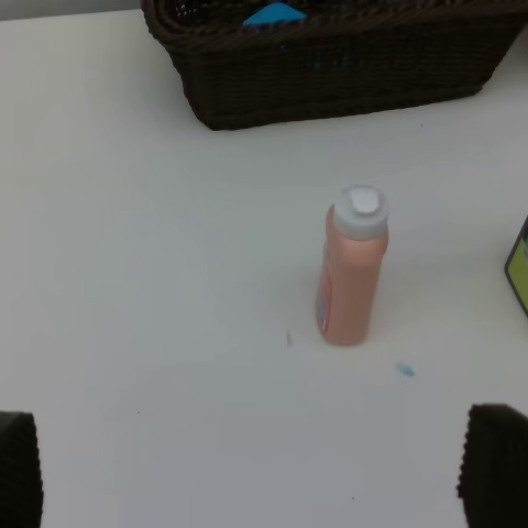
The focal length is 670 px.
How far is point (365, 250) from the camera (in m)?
0.349
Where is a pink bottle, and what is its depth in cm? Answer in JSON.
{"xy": [358, 220], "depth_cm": 34.1}
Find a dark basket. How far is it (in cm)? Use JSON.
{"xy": [360, 55], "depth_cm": 51.3}
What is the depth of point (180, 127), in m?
0.570
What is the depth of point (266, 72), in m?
0.514
